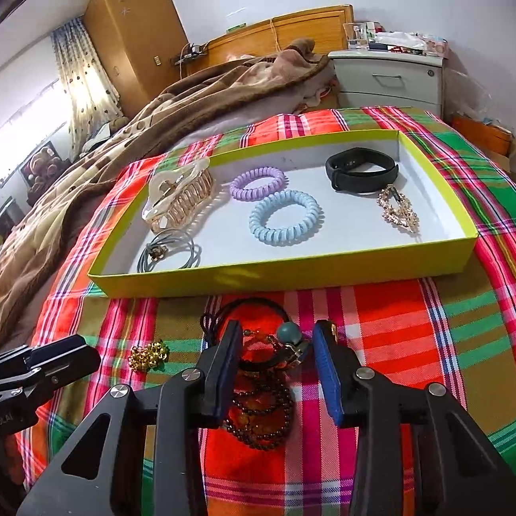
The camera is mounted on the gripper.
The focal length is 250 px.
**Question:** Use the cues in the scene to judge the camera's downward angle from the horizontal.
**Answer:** 48 deg

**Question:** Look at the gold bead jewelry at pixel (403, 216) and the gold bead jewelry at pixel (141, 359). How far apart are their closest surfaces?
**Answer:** 17.2 centimeters

